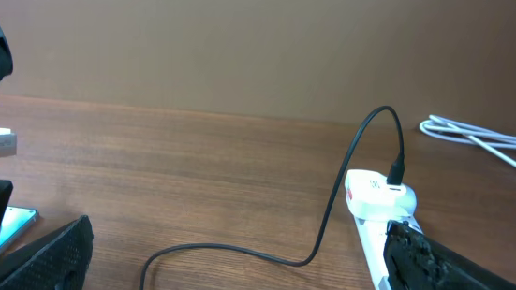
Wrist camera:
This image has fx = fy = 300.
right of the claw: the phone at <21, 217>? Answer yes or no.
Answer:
No.
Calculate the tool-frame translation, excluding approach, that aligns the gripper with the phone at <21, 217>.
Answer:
Left by 24.4 centimetres and down by 16.2 centimetres.
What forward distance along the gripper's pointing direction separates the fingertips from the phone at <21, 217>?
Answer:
~18.8 centimetres.
